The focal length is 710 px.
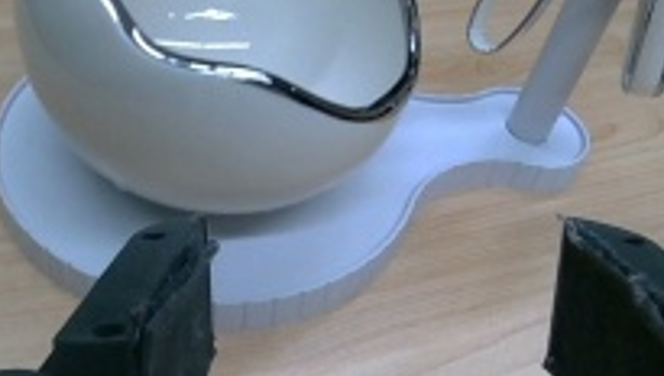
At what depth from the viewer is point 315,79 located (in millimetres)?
297

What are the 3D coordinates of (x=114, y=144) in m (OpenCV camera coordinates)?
(-0.063, -0.013, 0.205)

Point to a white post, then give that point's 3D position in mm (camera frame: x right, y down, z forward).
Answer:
(584, 21), at (99, -65, 282)

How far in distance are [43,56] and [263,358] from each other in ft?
0.381

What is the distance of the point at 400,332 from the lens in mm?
250

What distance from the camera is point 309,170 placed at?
219 millimetres

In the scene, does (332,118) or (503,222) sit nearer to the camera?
(332,118)

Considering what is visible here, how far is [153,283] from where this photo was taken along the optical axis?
81mm

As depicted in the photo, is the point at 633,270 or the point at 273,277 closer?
the point at 633,270

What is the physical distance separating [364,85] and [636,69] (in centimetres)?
9.8

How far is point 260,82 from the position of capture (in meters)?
0.193

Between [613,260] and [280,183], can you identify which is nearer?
[613,260]

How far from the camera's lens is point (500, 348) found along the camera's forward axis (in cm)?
25.3

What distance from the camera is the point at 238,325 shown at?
0.778 ft

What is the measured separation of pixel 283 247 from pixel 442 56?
0.180m

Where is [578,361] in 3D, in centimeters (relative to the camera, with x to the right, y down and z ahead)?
(3.4, 2.4, 9.6)

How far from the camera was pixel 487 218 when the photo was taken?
300 millimetres

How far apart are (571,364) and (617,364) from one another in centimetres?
1.2
